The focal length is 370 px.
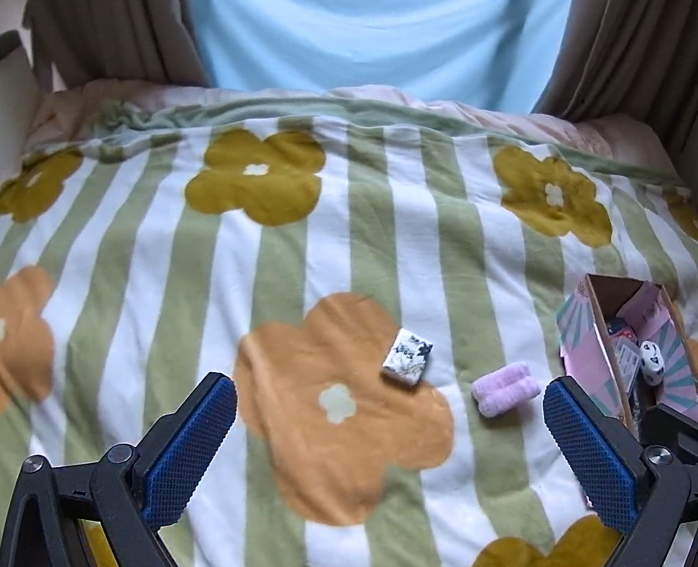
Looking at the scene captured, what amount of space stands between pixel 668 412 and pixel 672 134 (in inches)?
50.03

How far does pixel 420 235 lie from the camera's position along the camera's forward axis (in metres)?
0.56

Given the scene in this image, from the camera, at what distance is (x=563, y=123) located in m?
0.79

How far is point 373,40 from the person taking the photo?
0.89 m

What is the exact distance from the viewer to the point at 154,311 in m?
0.47

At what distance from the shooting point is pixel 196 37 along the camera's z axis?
754 mm

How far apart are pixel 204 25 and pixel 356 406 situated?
105.6 cm

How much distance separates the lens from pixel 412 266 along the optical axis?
54.1 centimetres

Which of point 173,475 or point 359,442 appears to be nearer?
point 173,475

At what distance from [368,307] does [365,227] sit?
0.436 ft

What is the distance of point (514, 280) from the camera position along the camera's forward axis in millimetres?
536

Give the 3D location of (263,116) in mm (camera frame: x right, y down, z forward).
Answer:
(-187, -349, 704)

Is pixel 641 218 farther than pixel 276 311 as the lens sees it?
Yes

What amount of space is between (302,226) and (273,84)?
0.69 meters

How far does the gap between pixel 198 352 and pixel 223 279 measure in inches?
4.38

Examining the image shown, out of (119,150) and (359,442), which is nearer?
(359,442)

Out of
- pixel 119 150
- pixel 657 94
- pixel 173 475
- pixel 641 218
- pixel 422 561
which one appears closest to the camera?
pixel 173 475

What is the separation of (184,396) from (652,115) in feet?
4.62

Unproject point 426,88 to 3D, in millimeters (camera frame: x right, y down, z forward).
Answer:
(228, -605, 1008)

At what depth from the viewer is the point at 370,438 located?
403mm

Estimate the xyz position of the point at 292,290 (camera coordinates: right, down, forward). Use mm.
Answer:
(-79, 10, 506)

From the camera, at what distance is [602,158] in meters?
0.72

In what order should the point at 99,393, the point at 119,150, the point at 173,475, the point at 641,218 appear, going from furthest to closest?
the point at 119,150
the point at 641,218
the point at 99,393
the point at 173,475
